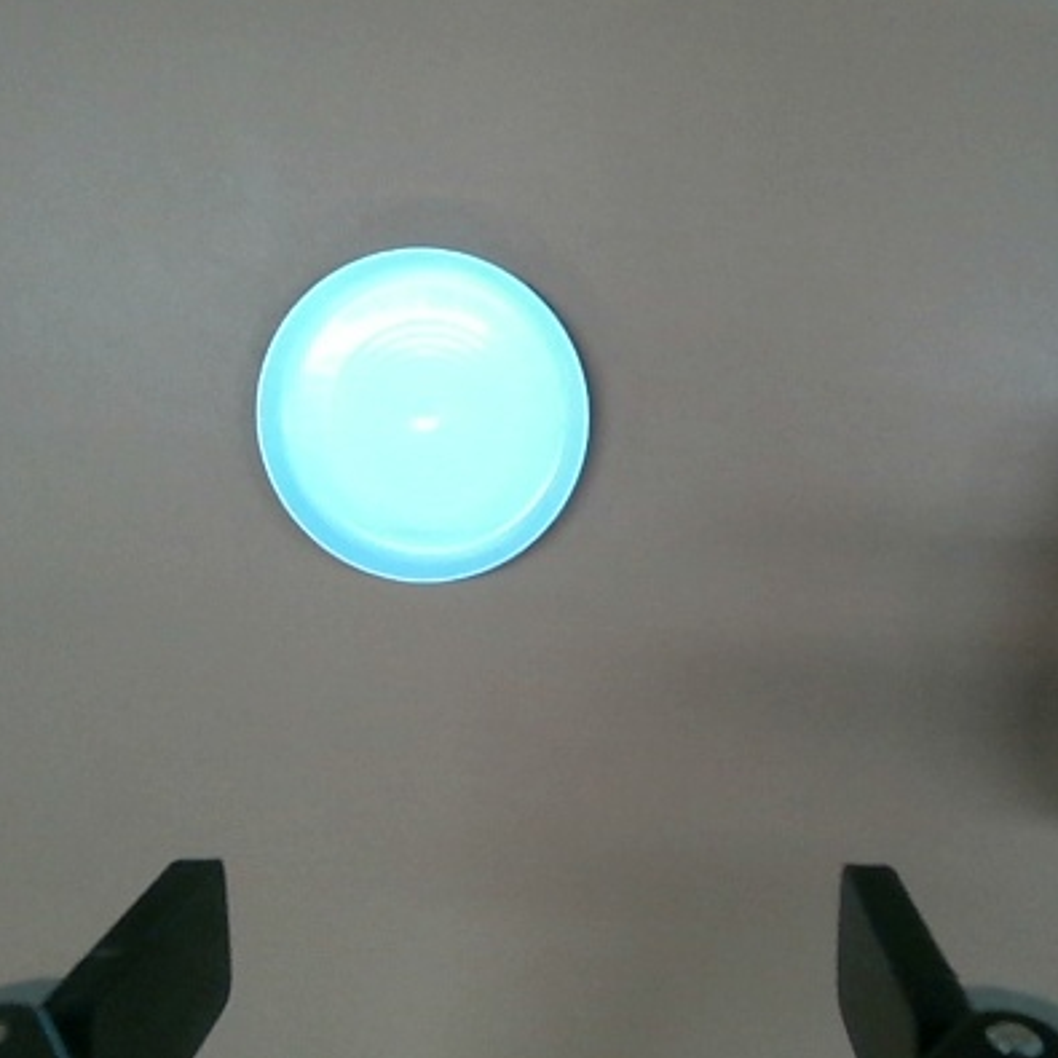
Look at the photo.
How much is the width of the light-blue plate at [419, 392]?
About 186 millimeters.
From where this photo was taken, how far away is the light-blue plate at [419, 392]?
About 591 millimeters.
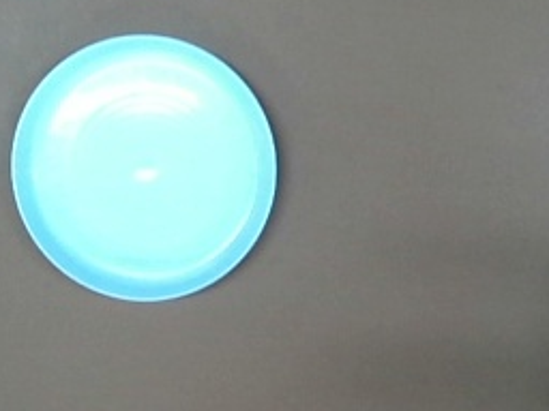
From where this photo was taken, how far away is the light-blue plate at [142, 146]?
About 594 millimeters.
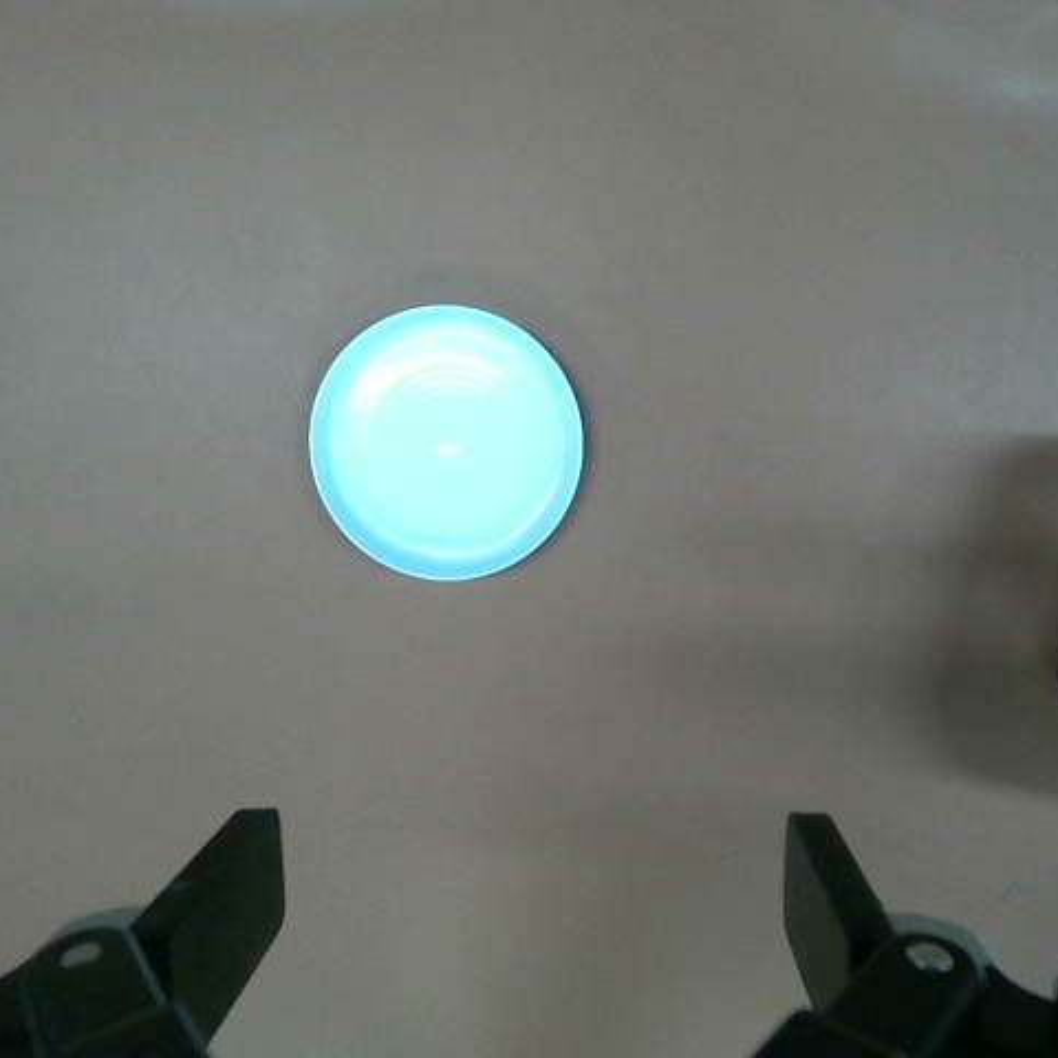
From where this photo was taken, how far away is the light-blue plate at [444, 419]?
About 590 millimeters.
